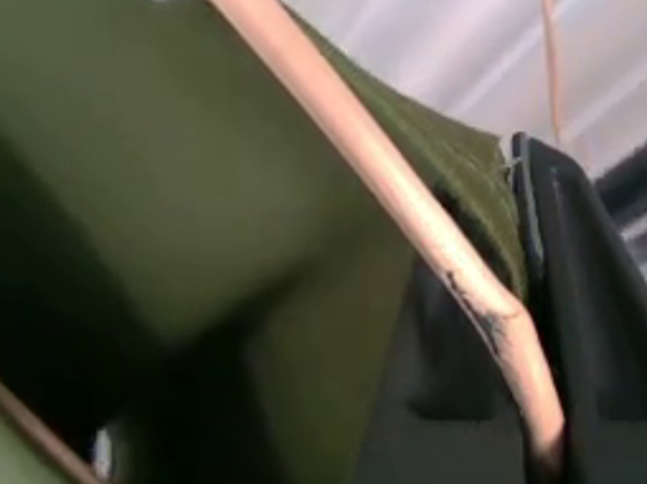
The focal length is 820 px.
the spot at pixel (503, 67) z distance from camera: 120 cm.
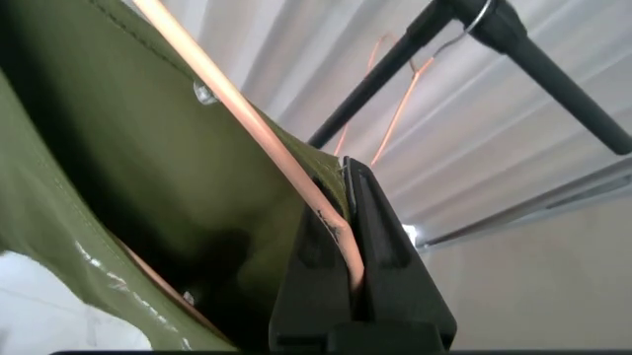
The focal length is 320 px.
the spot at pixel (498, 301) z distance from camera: 110 cm.
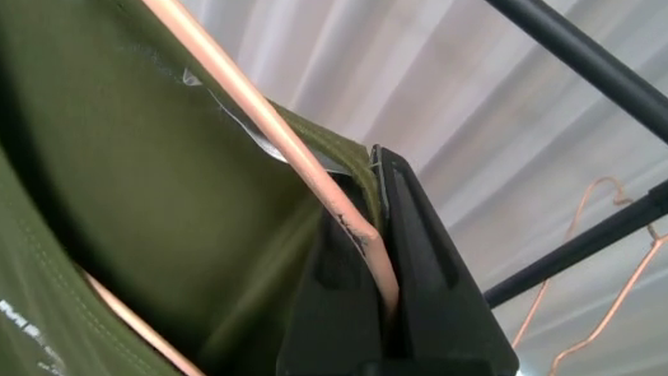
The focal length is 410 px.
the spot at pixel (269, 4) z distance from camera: 122 cm.
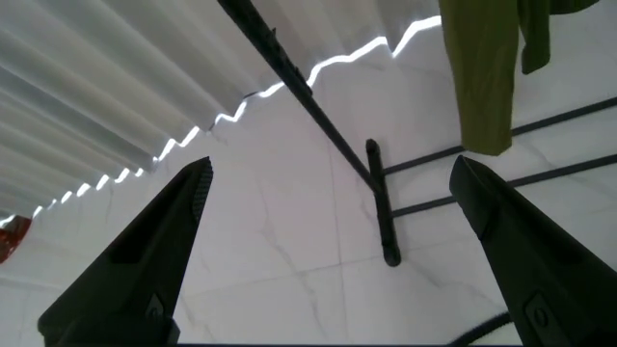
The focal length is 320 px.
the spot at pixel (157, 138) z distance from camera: 155 cm.
